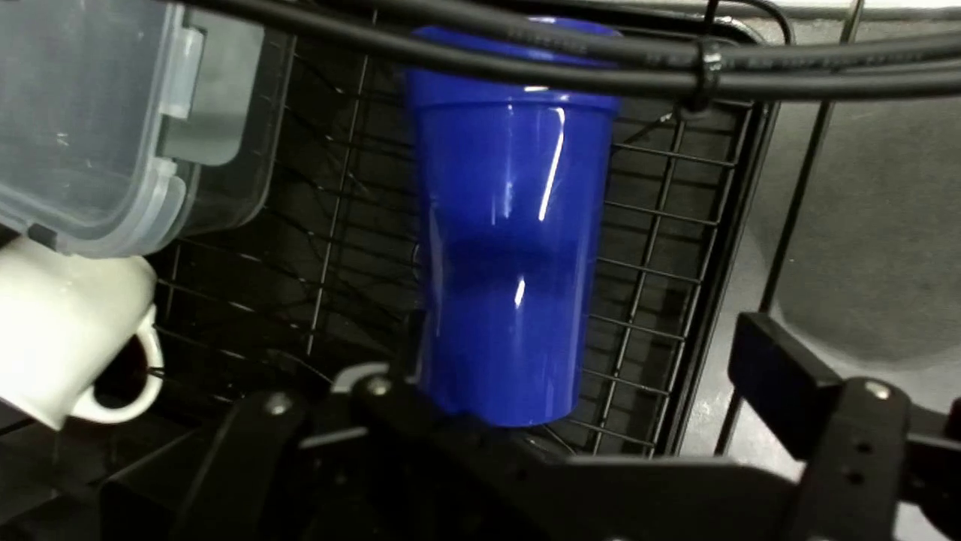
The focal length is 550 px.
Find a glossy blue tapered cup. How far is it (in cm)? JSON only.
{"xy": [513, 226], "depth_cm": 20.9}
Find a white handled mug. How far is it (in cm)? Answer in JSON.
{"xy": [67, 323], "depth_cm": 29.1}
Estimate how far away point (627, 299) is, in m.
0.278
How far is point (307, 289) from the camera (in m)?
0.337
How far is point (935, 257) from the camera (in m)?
0.270
